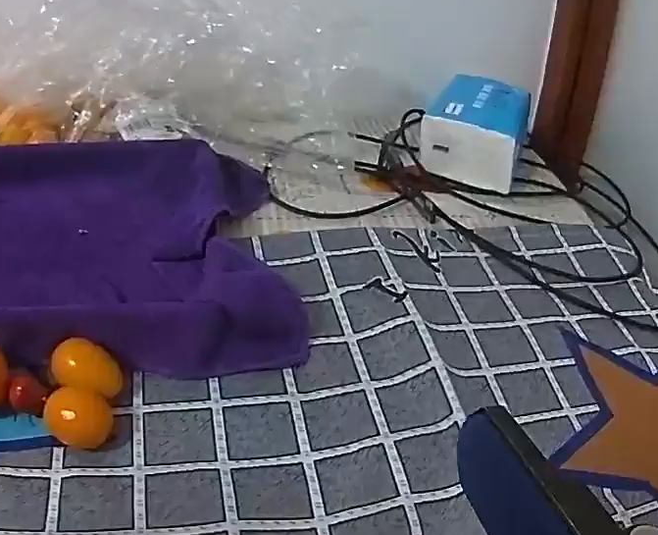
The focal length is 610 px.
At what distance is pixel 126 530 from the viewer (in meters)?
0.249

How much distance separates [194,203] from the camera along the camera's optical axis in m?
0.427

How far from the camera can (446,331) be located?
1.247 feet

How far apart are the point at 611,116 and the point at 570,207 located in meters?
0.158

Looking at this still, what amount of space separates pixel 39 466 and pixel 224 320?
127 mm

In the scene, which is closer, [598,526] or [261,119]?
[598,526]

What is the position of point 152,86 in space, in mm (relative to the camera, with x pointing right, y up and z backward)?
(-156, 164, -513)

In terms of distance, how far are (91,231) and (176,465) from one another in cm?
20.8

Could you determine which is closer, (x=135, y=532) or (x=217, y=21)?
(x=135, y=532)

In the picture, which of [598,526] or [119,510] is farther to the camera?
[119,510]

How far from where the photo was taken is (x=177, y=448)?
0.294 metres

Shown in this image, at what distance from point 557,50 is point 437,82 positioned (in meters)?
0.152

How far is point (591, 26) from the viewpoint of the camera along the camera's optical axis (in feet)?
1.941

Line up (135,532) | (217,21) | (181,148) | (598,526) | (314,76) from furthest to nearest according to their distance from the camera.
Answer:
1. (314,76)
2. (217,21)
3. (181,148)
4. (135,532)
5. (598,526)

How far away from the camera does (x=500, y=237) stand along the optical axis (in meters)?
0.479

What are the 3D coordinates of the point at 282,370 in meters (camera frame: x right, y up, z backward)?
(-0.025, -0.059, -0.344)

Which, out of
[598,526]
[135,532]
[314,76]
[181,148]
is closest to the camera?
[598,526]

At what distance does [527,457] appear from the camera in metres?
0.093

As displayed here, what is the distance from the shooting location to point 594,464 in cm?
30.7

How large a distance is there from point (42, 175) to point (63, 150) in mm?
27

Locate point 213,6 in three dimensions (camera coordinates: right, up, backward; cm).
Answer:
(-10.2, 24.6, -52.6)

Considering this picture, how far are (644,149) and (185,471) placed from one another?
0.535 metres

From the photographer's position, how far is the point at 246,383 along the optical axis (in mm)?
333
